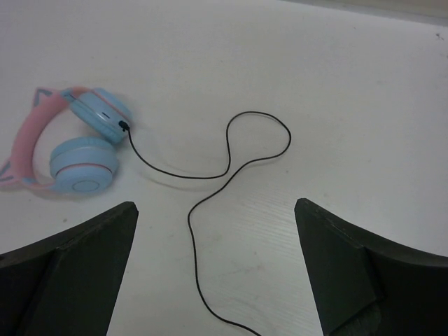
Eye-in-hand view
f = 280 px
If this photo were flipped upside down, would the headphones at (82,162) appear above the cat ear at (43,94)?
Yes.
Would shifting the gripper to the right, as the camera sees it, shrink its sideways misalignment with the headphones?
No.
